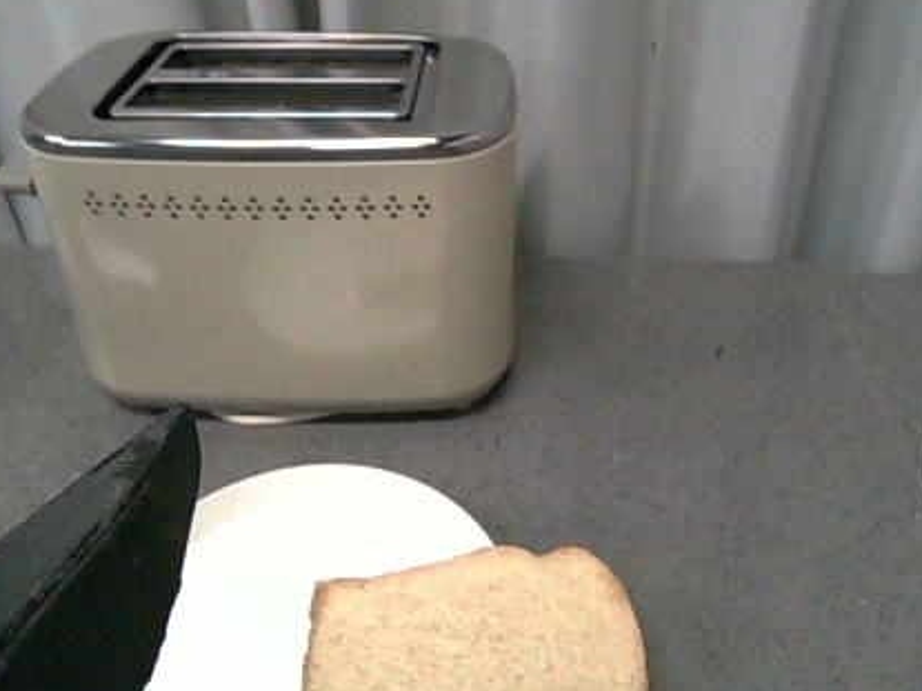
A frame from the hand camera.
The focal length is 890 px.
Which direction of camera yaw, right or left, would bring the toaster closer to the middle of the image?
left
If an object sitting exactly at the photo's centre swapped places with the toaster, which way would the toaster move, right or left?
right
